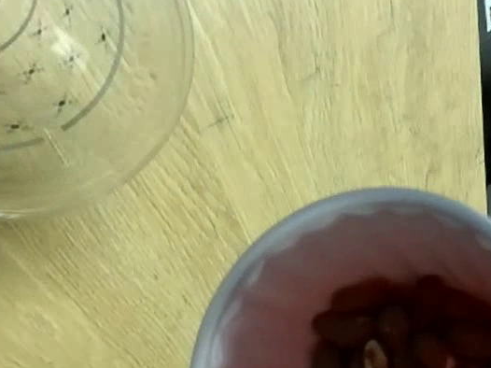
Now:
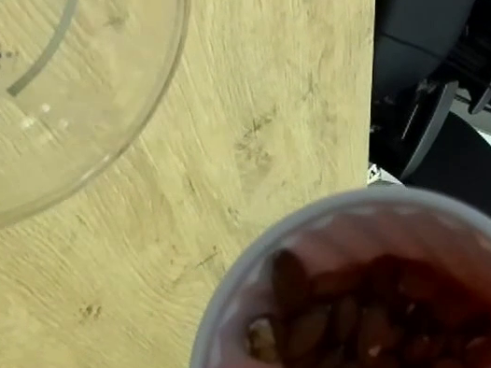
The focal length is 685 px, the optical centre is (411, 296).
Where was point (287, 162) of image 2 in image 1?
hidden
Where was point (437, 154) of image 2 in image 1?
out of view
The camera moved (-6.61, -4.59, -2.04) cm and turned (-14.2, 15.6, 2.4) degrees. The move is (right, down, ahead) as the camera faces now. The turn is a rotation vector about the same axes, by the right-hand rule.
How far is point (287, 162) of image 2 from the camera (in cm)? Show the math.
Same point in image 1: hidden, so can't triangulate
Estimated depth ≈ 54.5 cm
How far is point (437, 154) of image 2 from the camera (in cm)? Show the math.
Same point in image 1: out of view, so can't triangulate
Estimated depth ≈ 157.4 cm
